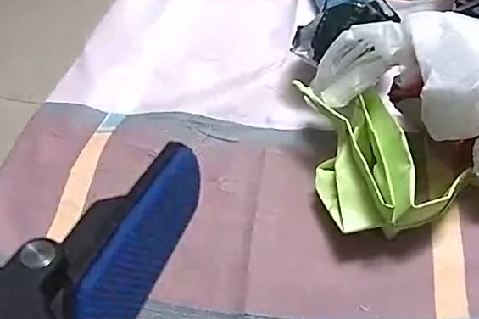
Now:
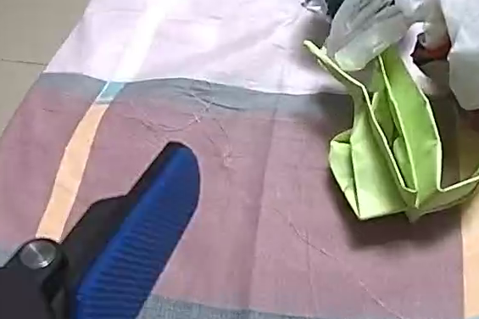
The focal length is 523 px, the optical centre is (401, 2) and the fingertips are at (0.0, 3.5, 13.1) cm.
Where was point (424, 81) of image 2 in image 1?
[399, 117]
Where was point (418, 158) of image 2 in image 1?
[395, 180]
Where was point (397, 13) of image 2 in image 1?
[376, 57]
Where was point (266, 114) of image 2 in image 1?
[257, 146]
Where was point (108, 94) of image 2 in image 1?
[110, 124]
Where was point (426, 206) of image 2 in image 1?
[402, 222]
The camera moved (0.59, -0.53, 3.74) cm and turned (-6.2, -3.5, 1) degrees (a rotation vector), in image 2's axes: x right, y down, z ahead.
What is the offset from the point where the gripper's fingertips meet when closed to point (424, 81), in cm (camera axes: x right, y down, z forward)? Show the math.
Same point in image 1: (399, 117)
Lens distortion: too large to triangulate
Depth ≈ 22.3 cm
Right of the camera = (x − centre x) × depth ÷ focal length = (424 − 401) × 22.3 ÷ 523 = 1.0 cm
Down from the camera = (y − centre y) × depth ÷ focal length = (81 − 2) × 22.3 ÷ 523 = 3.4 cm
From the fingertips = (right, down, depth) − fingertips = (1.0, 3.4, 22.3) − (0.0, 3.5, 13.1) = (1.0, -0.1, 9.2) cm
Between the fingers? no
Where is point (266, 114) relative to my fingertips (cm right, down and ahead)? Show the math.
Same point in image 1: (257, 146)
Lens distortion: too large to triangulate
Depth ≈ 26.0 cm
Right of the camera ≈ -7.0 cm
Down from the camera ≈ 5.8 cm
From the fingertips = (right, down, depth) − fingertips = (-7.0, 5.8, 26.0) − (0.0, 3.5, 13.1) = (-7.0, 2.3, 12.9) cm
Between the fingers? no
